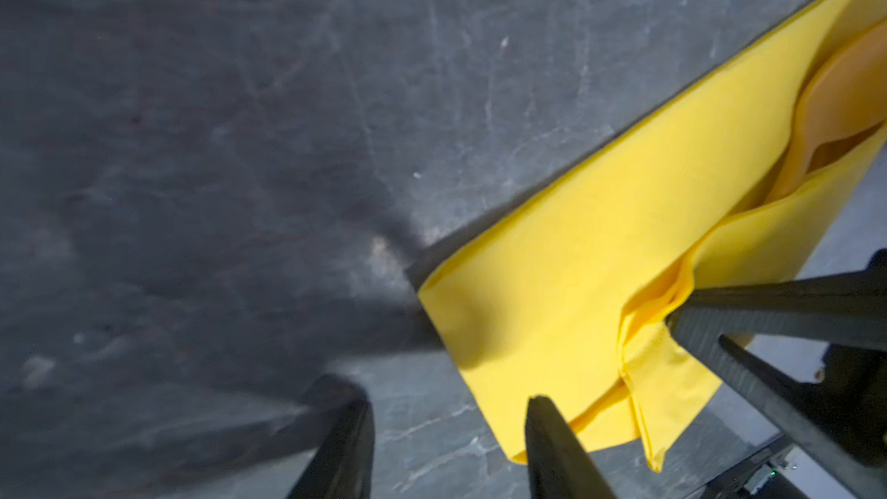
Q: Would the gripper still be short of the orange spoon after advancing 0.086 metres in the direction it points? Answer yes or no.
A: no
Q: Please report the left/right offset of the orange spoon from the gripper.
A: The lateral move that lines the hand up with the orange spoon is 0.143 metres to the right.
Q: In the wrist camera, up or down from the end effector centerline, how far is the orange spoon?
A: In the end effector frame, the vertical misalignment between the approach axis and the orange spoon is 0.067 metres up.
